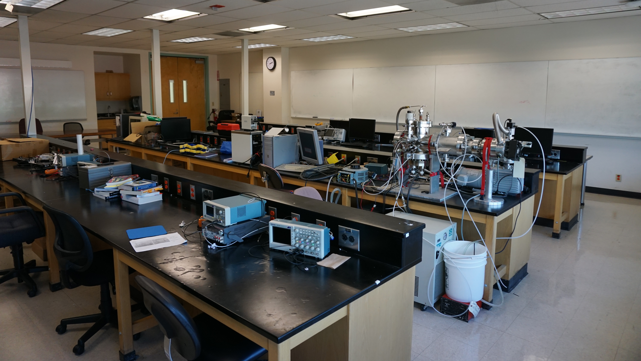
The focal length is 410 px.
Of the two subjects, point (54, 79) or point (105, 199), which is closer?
point (105, 199)

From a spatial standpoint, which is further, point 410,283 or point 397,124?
point 397,124

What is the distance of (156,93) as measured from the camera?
734 centimetres

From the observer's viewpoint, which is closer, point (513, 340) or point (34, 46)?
point (513, 340)

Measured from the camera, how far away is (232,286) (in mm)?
1638

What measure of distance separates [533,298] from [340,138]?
391 centimetres

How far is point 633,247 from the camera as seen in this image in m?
4.10

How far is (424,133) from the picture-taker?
2986 millimetres

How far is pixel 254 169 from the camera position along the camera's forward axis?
4.50 meters

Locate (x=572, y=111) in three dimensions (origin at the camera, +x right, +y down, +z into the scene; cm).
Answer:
(379, -103, 624)

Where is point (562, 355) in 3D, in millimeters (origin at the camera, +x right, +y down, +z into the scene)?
(1364, 985, 2340)

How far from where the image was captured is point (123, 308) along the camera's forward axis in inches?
87.3

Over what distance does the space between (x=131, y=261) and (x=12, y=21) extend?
6.30m

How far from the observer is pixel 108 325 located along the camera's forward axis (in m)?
2.62

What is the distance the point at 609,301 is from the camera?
2996 mm

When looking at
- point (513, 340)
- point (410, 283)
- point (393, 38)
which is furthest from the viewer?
point (393, 38)

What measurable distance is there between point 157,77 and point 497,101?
5.80 metres

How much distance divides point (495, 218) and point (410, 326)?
110 centimetres

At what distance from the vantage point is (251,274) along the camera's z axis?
176 centimetres

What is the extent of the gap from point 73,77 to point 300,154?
7387 millimetres

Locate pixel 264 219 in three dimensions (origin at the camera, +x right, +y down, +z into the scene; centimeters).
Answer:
(-31, 22, 228)

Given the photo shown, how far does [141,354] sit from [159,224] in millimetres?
724

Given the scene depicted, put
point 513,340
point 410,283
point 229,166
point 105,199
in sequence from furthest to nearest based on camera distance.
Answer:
point 229,166 → point 105,199 → point 513,340 → point 410,283
